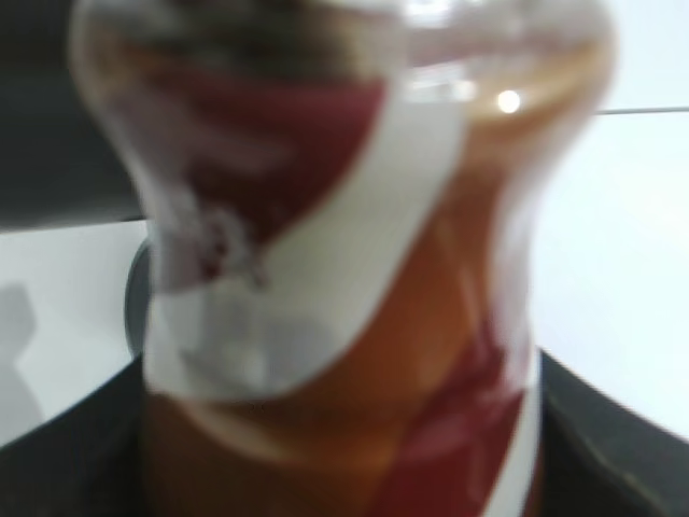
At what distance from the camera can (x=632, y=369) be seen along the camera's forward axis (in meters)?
0.277

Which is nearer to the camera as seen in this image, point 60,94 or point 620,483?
point 620,483

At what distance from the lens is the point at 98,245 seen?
0.222 meters

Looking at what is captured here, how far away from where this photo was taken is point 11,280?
173 millimetres

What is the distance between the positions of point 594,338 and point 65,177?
0.256 metres

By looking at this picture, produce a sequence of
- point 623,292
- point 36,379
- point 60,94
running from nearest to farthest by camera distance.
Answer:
point 60,94 → point 36,379 → point 623,292

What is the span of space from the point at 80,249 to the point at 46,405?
60 millimetres

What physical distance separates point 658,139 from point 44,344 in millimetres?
330

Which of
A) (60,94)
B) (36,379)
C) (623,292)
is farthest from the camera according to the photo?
(623,292)

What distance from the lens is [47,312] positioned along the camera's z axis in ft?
0.622

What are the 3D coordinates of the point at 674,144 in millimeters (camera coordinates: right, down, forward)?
(193, -55, 314)

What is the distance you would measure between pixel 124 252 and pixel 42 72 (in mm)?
128

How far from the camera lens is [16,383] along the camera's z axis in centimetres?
17.2

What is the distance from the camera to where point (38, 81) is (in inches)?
4.83

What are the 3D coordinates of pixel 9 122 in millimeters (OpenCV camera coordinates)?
(-79, -27, 125)

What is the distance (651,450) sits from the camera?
6.7 centimetres

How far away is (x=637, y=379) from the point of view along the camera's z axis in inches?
10.85

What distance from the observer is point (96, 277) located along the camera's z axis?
0.219m

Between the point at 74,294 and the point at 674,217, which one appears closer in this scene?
the point at 74,294

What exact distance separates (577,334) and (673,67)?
0.600 feet

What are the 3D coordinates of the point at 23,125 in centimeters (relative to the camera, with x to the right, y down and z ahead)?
(-7.7, -2.7, 12.6)

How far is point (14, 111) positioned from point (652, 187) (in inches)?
12.23
